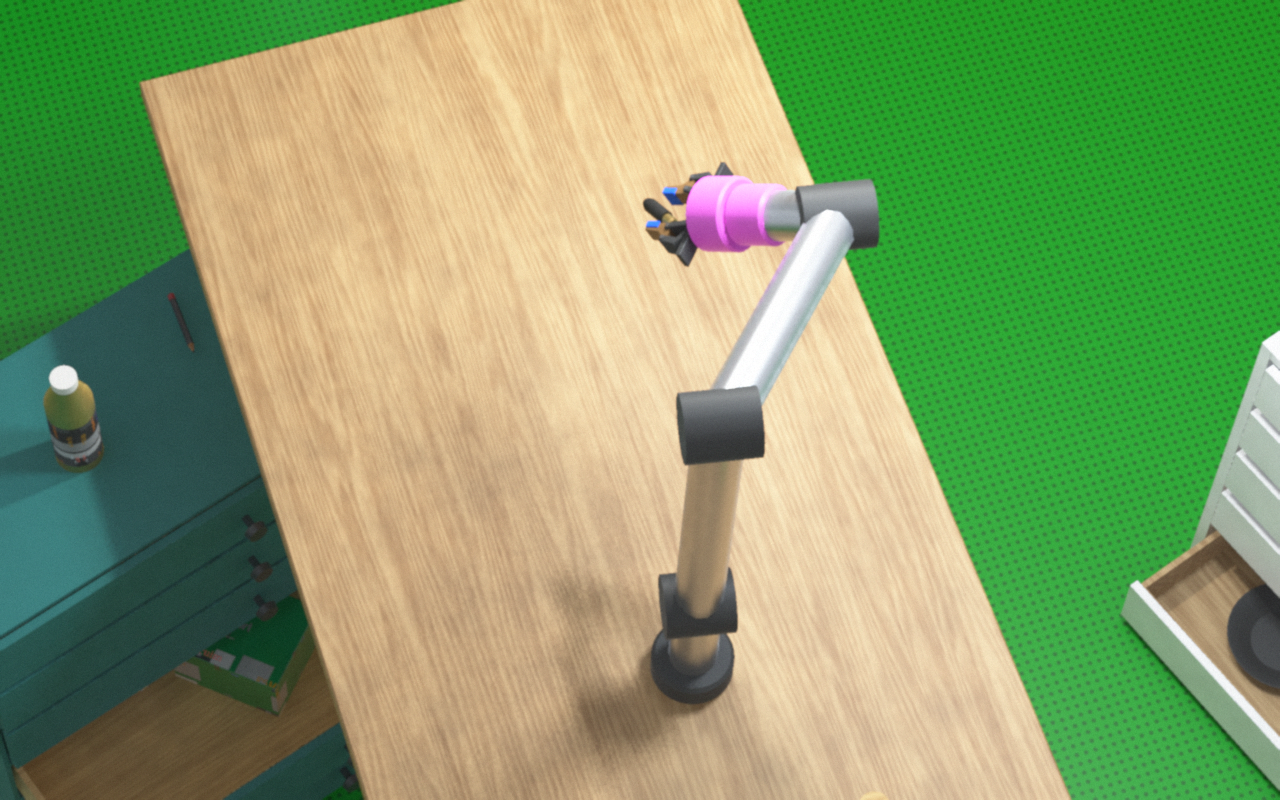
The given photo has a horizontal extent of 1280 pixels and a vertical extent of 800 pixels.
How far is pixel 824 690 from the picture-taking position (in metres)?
3.805

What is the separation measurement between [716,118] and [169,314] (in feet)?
2.245

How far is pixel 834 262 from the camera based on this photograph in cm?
346.9

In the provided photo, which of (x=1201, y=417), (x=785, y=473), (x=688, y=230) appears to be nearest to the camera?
(x=688, y=230)

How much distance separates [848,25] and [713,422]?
1951 mm

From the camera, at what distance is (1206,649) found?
4.653m

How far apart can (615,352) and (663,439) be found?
120 millimetres

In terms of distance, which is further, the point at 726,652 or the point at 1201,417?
the point at 1201,417

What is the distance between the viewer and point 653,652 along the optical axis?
378.4cm

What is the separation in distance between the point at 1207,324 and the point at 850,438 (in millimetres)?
1108

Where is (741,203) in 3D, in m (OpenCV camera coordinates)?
(0.099, -0.192, 3.570)

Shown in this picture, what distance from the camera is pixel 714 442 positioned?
328.2 centimetres

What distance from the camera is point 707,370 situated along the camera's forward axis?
3990 mm

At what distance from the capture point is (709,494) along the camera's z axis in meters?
3.387

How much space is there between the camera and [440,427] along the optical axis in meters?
3.946

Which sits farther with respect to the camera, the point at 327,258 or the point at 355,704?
the point at 327,258

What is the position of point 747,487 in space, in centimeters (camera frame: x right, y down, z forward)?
(11.6, 9.4, 392.0)

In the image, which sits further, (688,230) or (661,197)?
(661,197)

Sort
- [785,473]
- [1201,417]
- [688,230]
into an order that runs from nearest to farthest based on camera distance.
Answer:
[688,230]
[785,473]
[1201,417]

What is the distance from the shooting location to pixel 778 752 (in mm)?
3769

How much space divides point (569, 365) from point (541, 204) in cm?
21.1

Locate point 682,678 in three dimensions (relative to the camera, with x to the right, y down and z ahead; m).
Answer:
(0.044, 0.288, 3.769)

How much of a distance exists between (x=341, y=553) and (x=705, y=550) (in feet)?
1.735
